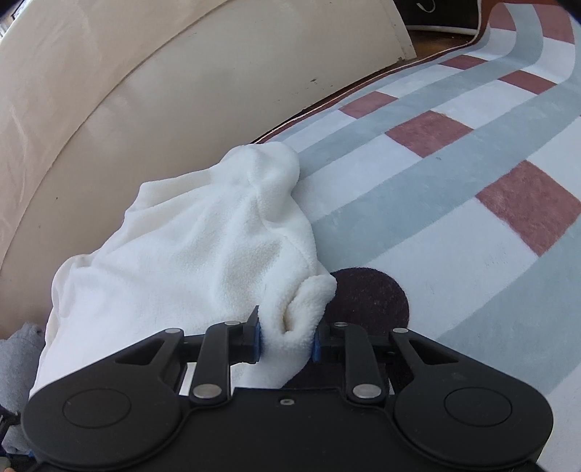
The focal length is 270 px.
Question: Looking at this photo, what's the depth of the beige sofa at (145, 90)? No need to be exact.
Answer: I'd say 13 in.

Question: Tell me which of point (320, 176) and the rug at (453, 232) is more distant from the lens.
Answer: Farther: point (320, 176)

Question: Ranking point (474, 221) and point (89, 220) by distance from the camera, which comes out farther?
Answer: It would be point (89, 220).

